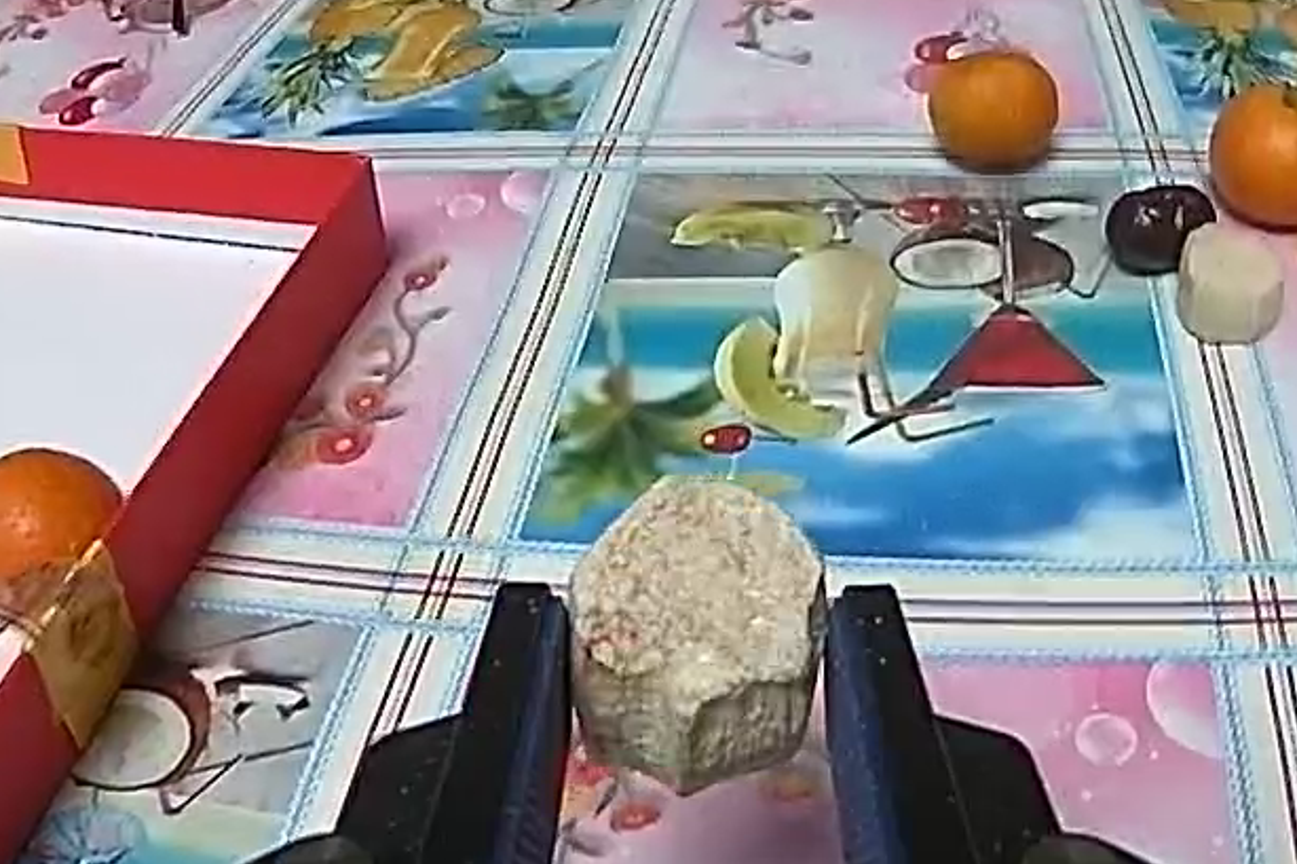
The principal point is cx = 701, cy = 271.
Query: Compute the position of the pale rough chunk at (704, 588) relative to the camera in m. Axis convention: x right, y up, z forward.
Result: (0.001, -0.028, 0.117)
